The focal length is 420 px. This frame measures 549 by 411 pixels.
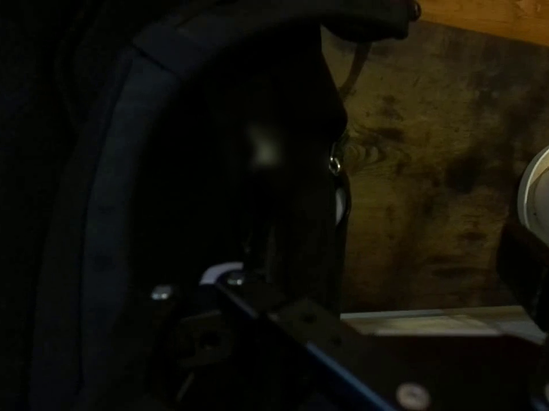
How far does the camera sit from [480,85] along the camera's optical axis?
49.2 cm

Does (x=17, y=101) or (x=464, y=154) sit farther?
(x=464, y=154)

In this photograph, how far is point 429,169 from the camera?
19.68 inches

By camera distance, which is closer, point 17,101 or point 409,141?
point 17,101

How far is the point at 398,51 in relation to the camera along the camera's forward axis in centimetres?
46.2

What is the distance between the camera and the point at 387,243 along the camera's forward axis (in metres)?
0.508

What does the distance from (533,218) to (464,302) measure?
0.146 metres

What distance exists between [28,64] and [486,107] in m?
0.476

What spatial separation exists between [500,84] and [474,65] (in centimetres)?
4.5

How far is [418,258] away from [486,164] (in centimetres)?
14.9

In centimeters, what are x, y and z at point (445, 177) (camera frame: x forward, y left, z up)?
(50.7, -21.4, 3.5)

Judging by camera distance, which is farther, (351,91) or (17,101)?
(351,91)

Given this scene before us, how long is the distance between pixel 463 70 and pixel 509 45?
0.071 meters

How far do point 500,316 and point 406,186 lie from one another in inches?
9.34

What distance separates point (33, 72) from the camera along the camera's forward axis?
1.067 ft

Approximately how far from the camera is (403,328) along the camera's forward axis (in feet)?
1.695

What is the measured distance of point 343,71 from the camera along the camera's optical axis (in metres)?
0.453

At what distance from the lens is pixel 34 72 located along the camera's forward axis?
325mm

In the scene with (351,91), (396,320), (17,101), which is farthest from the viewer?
(396,320)

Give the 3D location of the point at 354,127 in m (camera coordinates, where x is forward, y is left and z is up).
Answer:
(0.468, -0.091, 0.088)

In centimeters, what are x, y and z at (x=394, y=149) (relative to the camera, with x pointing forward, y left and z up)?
(48.4, -14.2, 6.6)

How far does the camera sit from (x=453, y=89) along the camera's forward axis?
1.593ft

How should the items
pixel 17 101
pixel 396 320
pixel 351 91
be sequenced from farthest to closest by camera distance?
pixel 396 320 → pixel 351 91 → pixel 17 101
